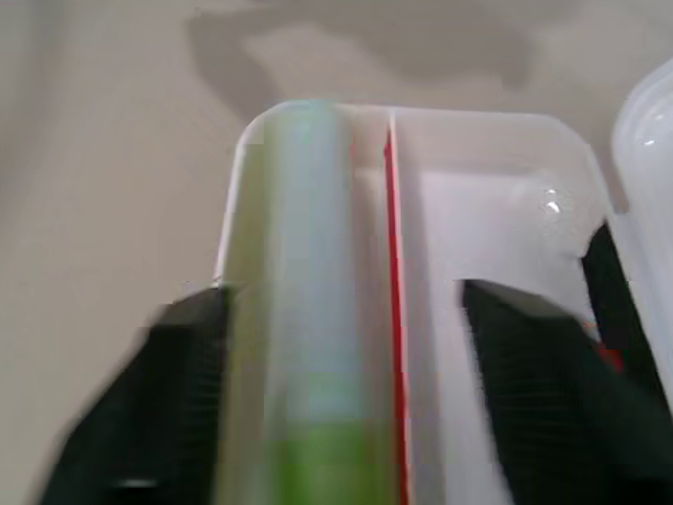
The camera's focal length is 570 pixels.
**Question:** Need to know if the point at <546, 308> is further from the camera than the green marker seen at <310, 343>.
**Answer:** no

